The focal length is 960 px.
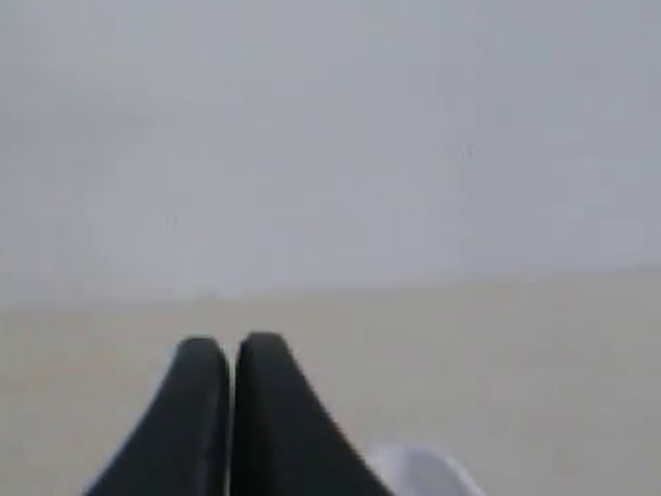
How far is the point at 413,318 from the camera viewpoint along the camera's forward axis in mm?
689

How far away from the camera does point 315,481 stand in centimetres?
8.6

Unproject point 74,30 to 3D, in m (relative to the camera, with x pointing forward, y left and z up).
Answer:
(0.654, 0.180, 0.153)

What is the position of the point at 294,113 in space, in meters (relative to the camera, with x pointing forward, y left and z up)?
(0.670, 0.025, 0.094)

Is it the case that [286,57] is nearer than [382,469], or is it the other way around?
[382,469]

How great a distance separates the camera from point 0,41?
66.2cm

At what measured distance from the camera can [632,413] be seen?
0.568 metres

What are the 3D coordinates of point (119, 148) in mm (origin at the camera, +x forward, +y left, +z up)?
(695, 156, 73)

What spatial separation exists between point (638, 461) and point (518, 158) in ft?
0.724

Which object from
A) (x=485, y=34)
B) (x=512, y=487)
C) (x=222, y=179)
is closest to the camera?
(x=512, y=487)

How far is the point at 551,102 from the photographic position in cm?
64.8

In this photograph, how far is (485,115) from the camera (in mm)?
657

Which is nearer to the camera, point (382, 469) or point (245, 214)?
point (382, 469)

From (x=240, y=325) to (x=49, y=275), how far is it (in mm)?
166

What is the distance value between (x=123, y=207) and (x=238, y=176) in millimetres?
95

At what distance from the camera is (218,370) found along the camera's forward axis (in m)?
0.106

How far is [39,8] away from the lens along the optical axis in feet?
2.125

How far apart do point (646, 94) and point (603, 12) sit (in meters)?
0.063

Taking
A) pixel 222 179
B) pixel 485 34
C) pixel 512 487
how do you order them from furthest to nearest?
pixel 222 179 > pixel 485 34 > pixel 512 487

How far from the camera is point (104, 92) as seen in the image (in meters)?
0.674

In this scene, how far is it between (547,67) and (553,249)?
0.447 feet

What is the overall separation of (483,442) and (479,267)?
178 millimetres
